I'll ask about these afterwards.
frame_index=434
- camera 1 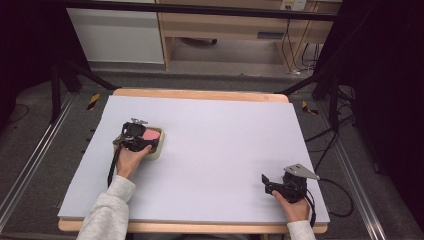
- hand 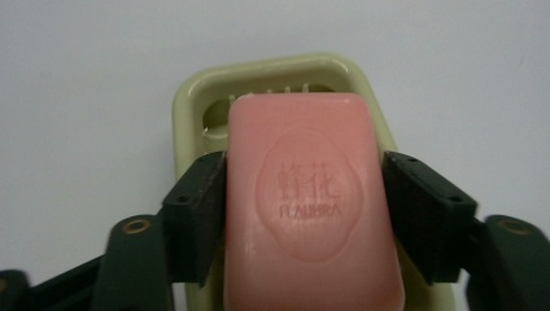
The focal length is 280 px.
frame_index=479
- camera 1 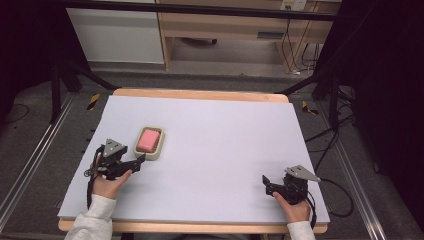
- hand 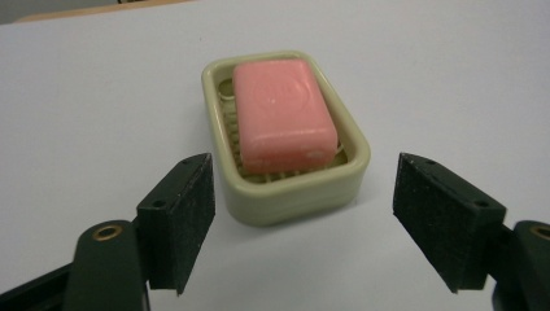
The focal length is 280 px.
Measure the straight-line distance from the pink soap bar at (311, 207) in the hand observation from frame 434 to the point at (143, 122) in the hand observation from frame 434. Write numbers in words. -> Eleven centimetres
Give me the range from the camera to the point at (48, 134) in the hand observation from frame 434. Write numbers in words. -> Fifteen centimetres
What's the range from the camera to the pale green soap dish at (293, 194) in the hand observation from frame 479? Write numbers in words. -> Fifteen centimetres
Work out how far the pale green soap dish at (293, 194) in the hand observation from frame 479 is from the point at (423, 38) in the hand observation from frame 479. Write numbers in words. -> Twenty-six centimetres
